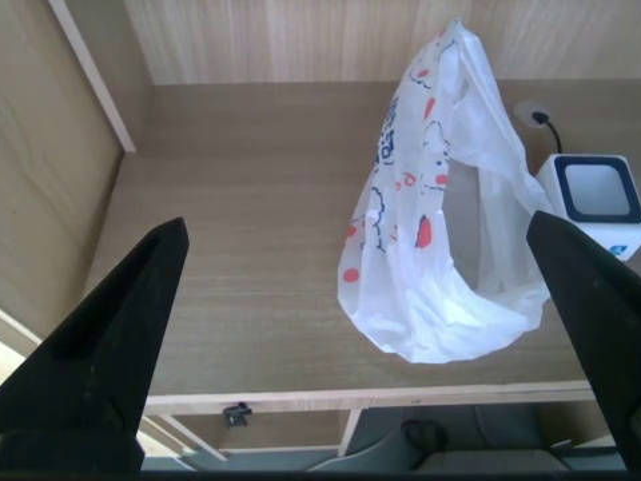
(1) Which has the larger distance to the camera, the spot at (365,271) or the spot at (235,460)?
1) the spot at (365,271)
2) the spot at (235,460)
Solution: 2
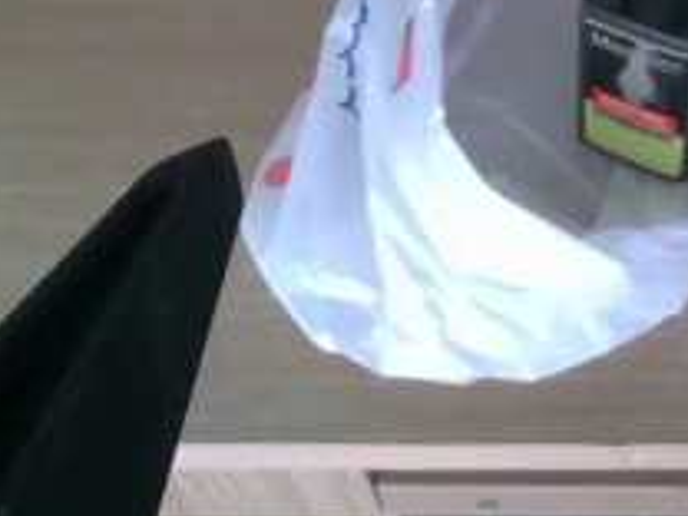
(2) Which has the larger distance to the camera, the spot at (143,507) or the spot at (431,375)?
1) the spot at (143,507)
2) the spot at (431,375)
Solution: 2
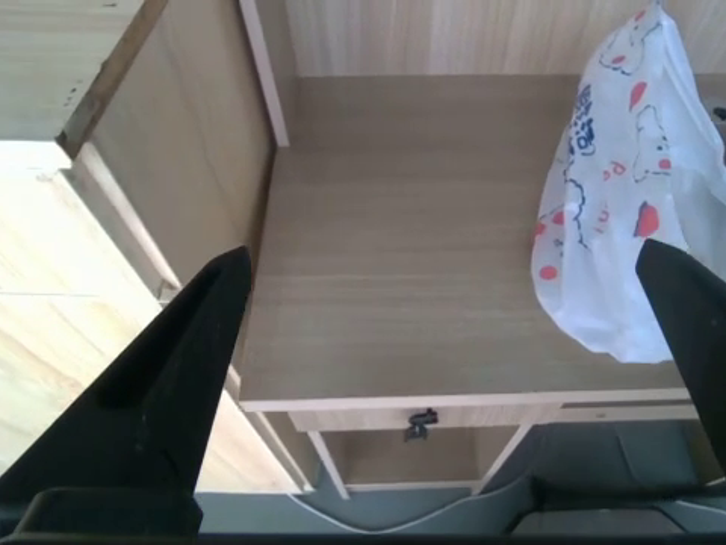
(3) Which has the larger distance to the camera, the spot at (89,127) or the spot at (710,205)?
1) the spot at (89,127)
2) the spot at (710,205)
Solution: 2
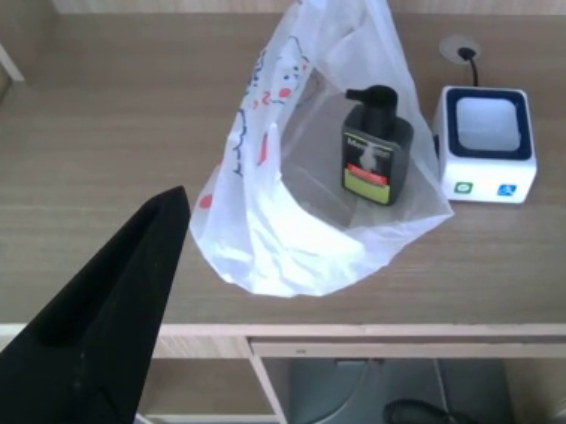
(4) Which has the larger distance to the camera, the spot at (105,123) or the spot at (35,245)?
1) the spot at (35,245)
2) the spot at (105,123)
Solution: 2
